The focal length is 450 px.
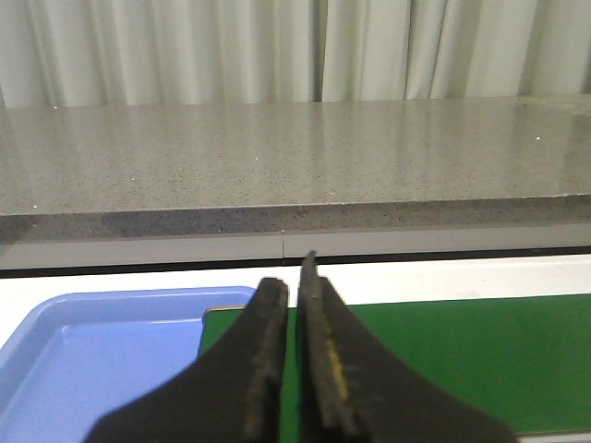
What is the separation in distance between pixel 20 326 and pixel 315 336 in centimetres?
50.6

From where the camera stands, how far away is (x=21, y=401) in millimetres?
430

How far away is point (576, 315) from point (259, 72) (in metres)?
0.891

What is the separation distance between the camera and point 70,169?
0.743m

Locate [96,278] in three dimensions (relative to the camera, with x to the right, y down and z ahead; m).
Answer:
(-0.271, 0.105, 0.618)

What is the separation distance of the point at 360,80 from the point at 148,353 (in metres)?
0.872

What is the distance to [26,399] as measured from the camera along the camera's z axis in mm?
432

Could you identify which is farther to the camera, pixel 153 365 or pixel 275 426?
pixel 153 365

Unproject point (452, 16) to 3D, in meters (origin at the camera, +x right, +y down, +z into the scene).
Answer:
(0.367, -0.435, 1.075)

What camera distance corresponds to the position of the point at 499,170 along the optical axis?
2.278 feet

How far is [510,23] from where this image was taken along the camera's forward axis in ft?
3.619

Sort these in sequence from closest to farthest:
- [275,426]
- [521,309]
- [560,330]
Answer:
[275,426] < [560,330] < [521,309]

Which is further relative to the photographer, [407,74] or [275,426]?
[407,74]

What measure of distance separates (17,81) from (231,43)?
1.764ft

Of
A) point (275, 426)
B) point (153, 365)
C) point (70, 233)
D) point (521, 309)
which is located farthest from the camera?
point (70, 233)

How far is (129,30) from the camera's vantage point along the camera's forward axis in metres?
1.070

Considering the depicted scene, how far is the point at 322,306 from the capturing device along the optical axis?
0.322 feet

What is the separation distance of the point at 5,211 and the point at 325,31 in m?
0.790

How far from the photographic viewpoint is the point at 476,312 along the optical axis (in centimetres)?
42.8

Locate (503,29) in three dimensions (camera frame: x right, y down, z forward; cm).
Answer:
(50.6, -41.7, 111.4)

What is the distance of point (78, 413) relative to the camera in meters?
0.416

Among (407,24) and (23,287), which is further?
(407,24)

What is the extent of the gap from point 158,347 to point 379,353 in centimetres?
46.2
